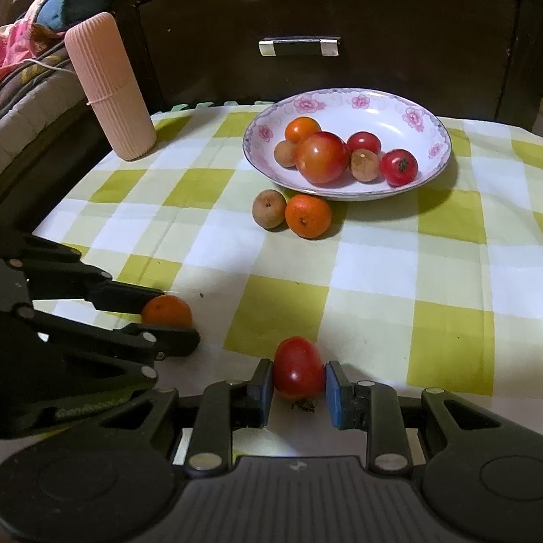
**Set the gripper width for the orange at pixel (307,213): how wide is it?
A. 32 centimetres
B. 7 centimetres
C. 15 centimetres
D. 3 centimetres**
D

**From this vantage point, how far off is the white flowered plate?
A. 63 centimetres
B. 92 centimetres
C. 44 centimetres
D. 30 centimetres**
D

**Range to the red tomato at pixel (298,366)?
A. 14 centimetres
B. 29 centimetres**
A

